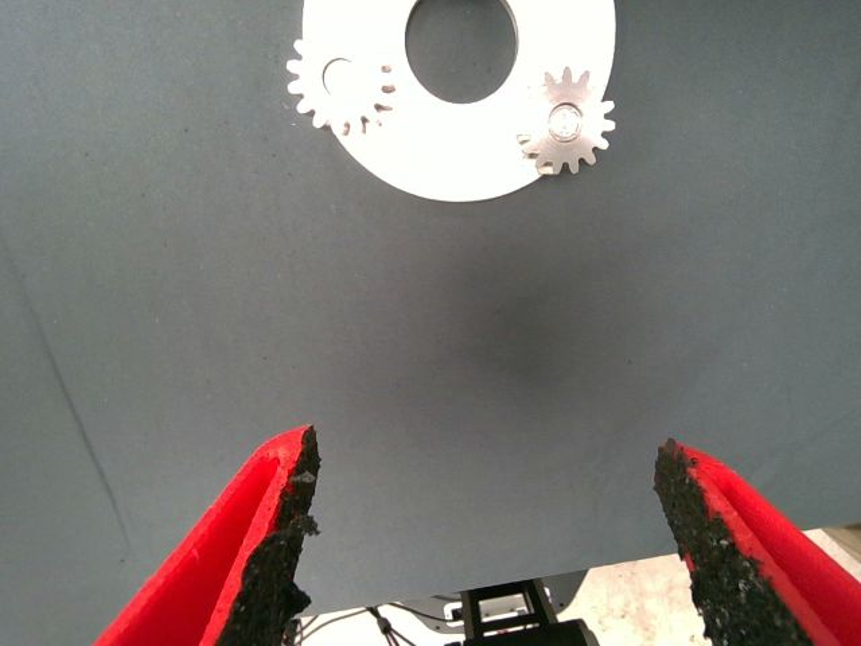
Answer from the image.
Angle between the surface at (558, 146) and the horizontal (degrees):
27
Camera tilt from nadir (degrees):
18
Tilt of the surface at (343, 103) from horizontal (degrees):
17
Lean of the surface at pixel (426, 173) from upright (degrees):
88
